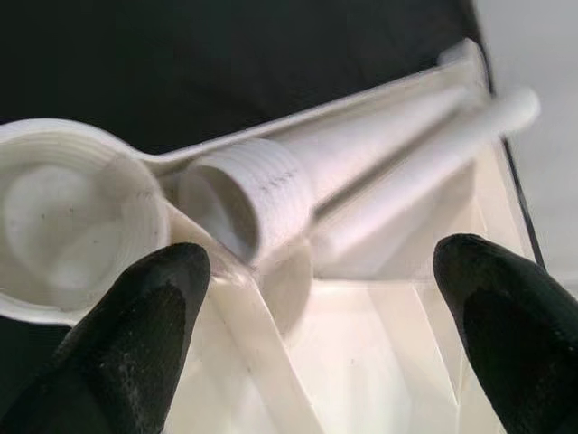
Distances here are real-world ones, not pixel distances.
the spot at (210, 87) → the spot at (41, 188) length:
89mm
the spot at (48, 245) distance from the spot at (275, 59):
152mm
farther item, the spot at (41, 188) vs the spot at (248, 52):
The spot at (248, 52)
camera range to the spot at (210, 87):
177mm
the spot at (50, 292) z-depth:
123mm
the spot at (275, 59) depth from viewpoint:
211mm
